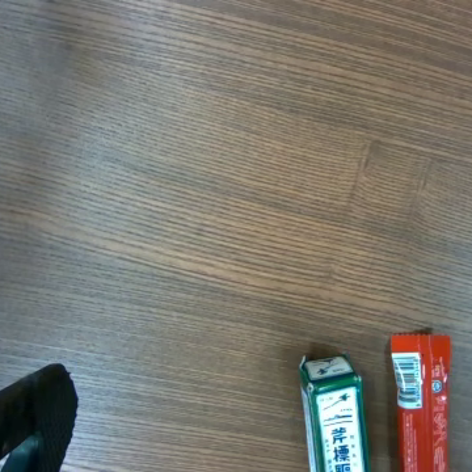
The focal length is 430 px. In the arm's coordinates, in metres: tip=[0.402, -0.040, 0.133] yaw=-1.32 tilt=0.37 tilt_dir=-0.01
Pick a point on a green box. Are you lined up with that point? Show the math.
Green box: pixel (333, 426)
Spot straight below the gripper: (260, 272)
Offset right in the image ≈ 0.038 m
Offset up in the image ≈ -0.079 m
Image right, in the arm's axes = (cos(yaw), sin(yaw)) = (cos(-1.32), sin(-1.32)) = (0.248, -0.969)
Image up, in the arm's axes = (-sin(yaw), cos(yaw)) = (0.969, 0.248)
Move = offset right × image right + offset up × image up = 0.038 × (0.248, -0.969) + (-0.079) × (0.969, 0.248) = (-0.067, -0.056) m
Target = tip + move = (0.402, -0.040) + (-0.067, -0.056) = (0.335, -0.096) m
Length of the move = √((-0.067)² + (-0.056)²) = 0.087 m
Lined up (within 0.02 m)? 0.087 ≥ 0.02, so no
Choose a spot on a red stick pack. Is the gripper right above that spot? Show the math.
Red stick pack: pixel (421, 407)
Spot straight below the gripper: (260, 272)
Offset right in the image ≈ 0.093 m
Offset up in the image ≈ -0.079 m
Image right, in the arm's axes = (cos(yaw), sin(yaw)) = (cos(-1.32), sin(-1.32)) = (0.248, -0.969)
Image up, in the arm's axes = (-sin(yaw), cos(yaw)) = (0.969, 0.248)
Move = offset right × image right + offset up × image up = 0.093 × (0.248, -0.969) + (-0.079) × (0.969, 0.248) = (-0.053, -0.110) m
Target = tip + move = (0.402, -0.040) + (-0.053, -0.110) = (0.349, -0.150) m
Length of the move = √((-0.053)² + (-0.110)²) = 0.122 m
Lined up (within 0.02 m)? 0.122 ≥ 0.02, so no
